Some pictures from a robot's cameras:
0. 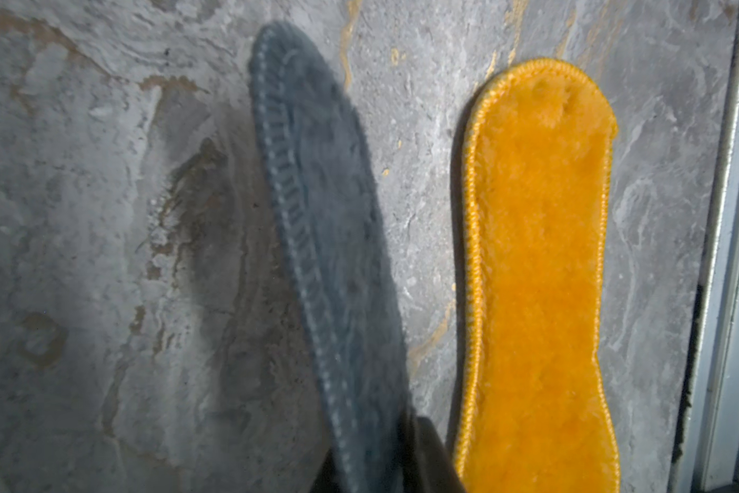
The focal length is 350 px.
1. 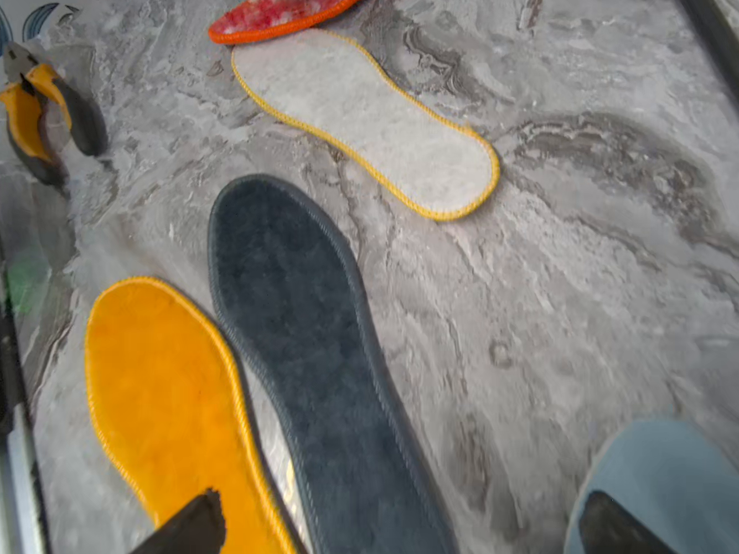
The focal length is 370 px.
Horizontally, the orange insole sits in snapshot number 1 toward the left.
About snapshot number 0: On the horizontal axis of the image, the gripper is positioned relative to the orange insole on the left.
